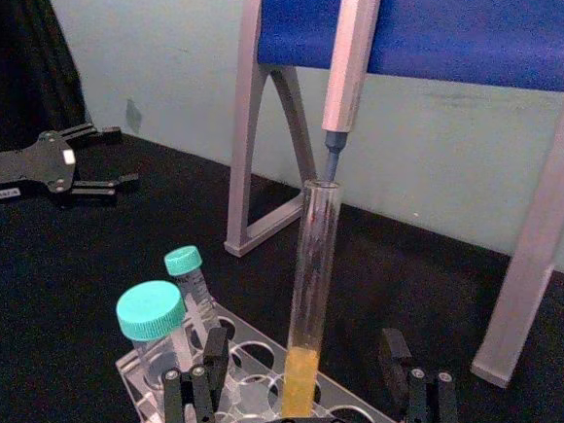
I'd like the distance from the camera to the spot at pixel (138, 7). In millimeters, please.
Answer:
648 mm
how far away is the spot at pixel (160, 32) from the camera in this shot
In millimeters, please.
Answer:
639 mm
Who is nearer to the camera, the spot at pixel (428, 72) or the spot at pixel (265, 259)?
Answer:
The spot at pixel (428, 72)
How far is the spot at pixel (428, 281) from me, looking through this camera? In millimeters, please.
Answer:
380 mm
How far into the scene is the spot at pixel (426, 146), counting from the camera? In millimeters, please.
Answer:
424 mm
